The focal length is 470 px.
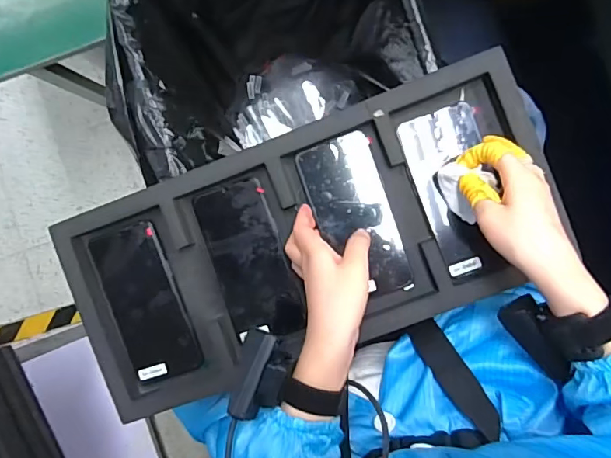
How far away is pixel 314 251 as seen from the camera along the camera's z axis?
1.326 feet

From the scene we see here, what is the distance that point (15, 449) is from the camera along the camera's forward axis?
0.554 meters

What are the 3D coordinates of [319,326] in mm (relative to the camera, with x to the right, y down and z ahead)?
(11, 78, 379)

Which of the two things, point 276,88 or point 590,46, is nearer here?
point 276,88

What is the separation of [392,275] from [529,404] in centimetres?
17.0

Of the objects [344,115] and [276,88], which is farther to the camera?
[276,88]

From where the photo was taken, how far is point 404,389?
0.475 m

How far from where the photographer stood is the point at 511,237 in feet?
1.223

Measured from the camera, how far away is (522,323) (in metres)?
0.408

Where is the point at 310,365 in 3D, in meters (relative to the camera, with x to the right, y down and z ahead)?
(0.004, 0.108, 0.375)

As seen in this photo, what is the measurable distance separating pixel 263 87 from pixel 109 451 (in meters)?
0.838

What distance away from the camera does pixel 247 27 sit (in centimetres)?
68.4

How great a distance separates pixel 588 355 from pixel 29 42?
714 millimetres

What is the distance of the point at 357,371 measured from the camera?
525 mm

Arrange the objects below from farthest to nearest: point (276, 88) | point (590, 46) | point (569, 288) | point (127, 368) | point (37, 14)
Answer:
point (590, 46) → point (276, 88) → point (37, 14) → point (127, 368) → point (569, 288)

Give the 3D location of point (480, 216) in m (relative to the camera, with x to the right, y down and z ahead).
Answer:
(0.145, -0.010, 0.394)

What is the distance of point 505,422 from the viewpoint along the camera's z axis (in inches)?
17.16

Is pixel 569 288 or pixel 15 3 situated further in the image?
pixel 15 3

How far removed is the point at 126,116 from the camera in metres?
0.531

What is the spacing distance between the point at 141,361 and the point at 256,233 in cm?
18.4

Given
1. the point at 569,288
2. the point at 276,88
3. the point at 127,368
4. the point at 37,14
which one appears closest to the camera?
the point at 569,288

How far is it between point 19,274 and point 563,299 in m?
1.156

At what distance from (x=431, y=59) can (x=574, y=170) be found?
85.1cm
